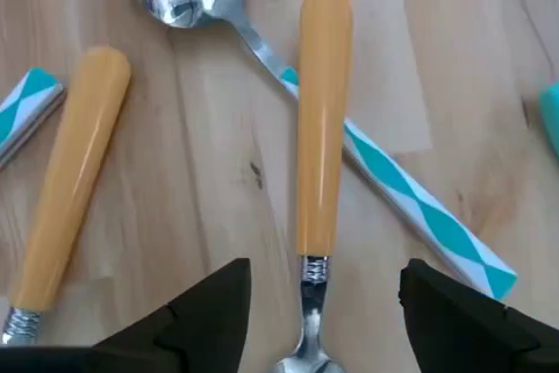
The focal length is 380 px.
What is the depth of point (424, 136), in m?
0.155
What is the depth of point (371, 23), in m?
0.157
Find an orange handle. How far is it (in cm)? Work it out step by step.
Location: (101, 77)
Endpoints: (24, 308), (111, 48)
Span in the image = sqrt((111 - 24)^2 + (308 - 48)^2) = 274 px
Actual span: about 9.8 cm
Depth = focal length * actual span / span in the image = 380 * 9.8 / 274 = 13.6 cm
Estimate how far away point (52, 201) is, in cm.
13.2
